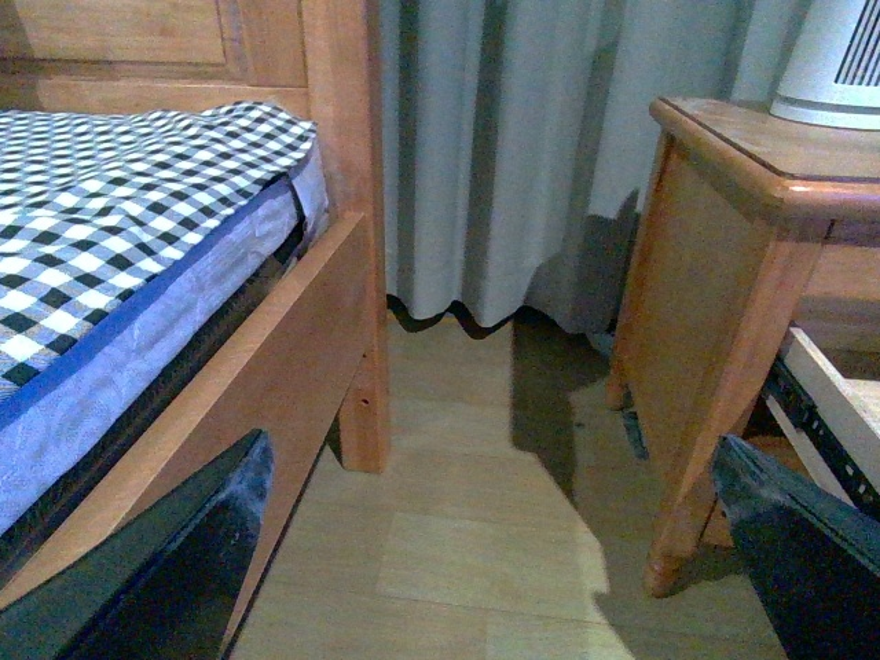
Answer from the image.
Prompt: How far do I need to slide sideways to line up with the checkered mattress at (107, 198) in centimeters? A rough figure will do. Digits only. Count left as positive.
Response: 19

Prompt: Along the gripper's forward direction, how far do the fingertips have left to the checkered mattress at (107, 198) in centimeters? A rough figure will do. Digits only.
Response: 21

